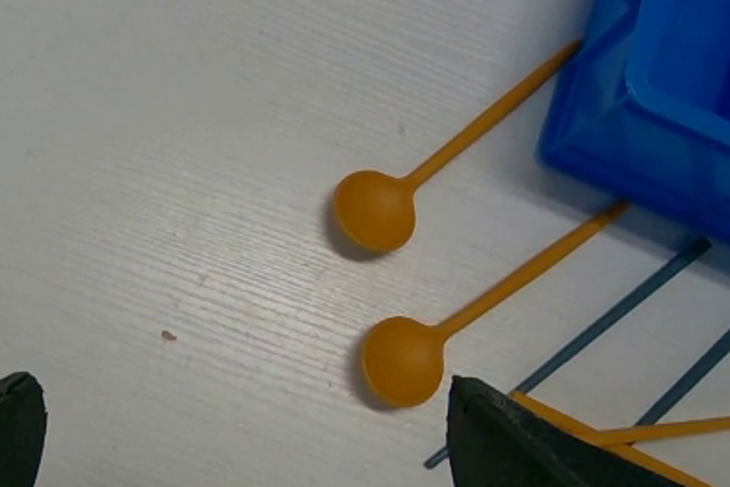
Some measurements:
Give the horizontal offset in the image from the fingertips to the blue tray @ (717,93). Give it in centimeters. Roughly is fine. Reply in plain English.
Roughly 24 cm to the right for the blue tray.
How far into the scene is the blue tray, counting from the camera (centimeters)? Roughly is fine. Reply in plain English.
38 cm.
